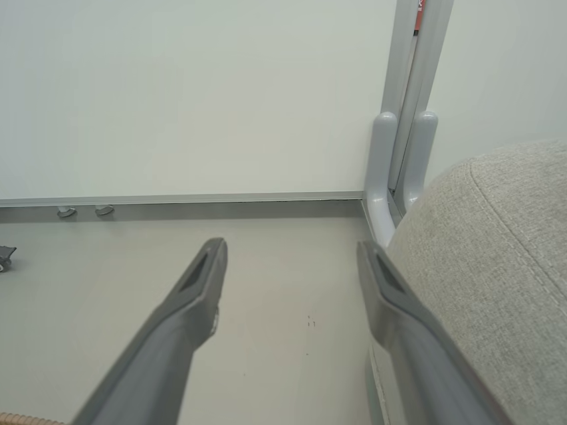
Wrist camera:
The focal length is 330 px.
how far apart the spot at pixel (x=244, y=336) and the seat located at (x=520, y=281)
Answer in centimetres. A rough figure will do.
The spot at pixel (x=244, y=336) and the seat located at (x=520, y=281) are 40 centimetres apart.
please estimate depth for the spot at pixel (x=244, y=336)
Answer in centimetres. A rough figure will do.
The camera is separated from the spot at pixel (x=244, y=336) by 49 centimetres.
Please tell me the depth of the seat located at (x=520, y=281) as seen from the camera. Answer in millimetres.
The seat located at (x=520, y=281) has a depth from the camera of 164 millimetres.
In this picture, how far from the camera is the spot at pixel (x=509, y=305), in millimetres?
The camera is separated from the spot at pixel (x=509, y=305) by 163 millimetres.
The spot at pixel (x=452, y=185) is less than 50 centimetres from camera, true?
yes
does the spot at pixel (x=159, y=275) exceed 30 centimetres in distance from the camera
yes
